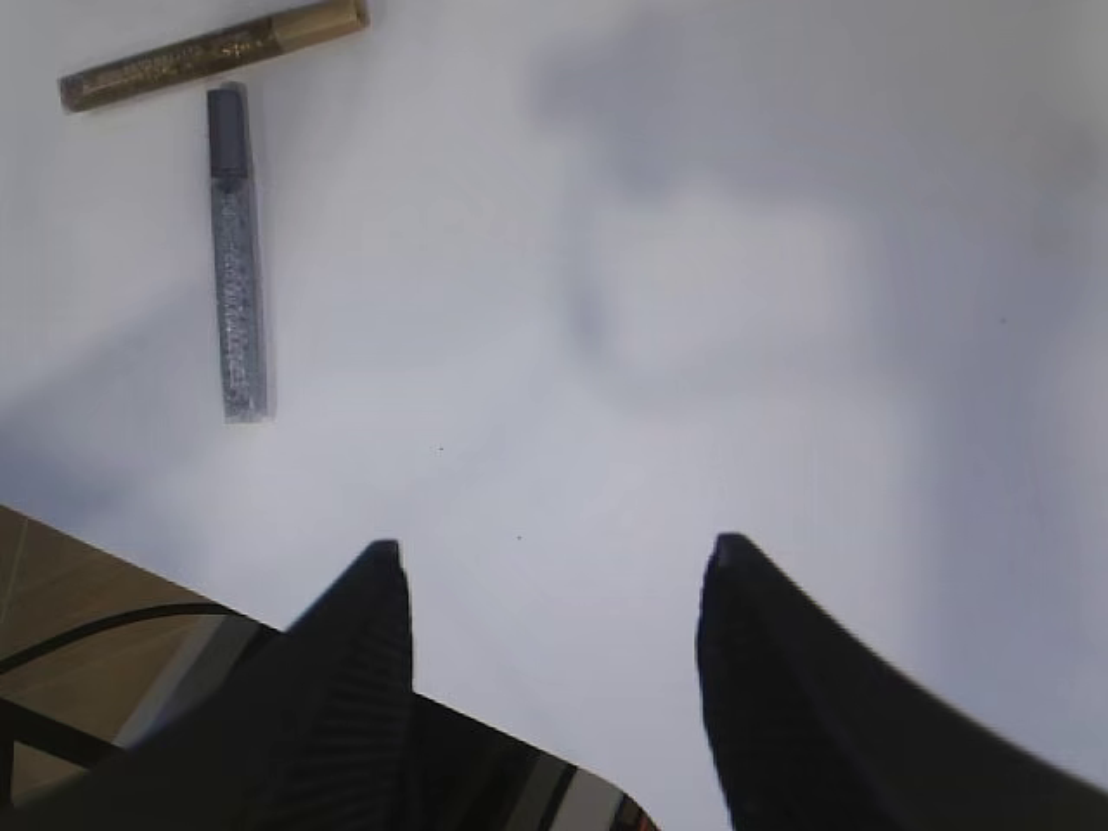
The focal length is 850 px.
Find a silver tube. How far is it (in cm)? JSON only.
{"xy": [239, 276], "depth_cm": 34.0}
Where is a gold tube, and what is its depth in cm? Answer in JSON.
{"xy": [210, 56], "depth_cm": 32.9}
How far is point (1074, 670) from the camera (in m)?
0.31
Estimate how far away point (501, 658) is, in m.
0.35
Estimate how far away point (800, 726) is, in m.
0.08
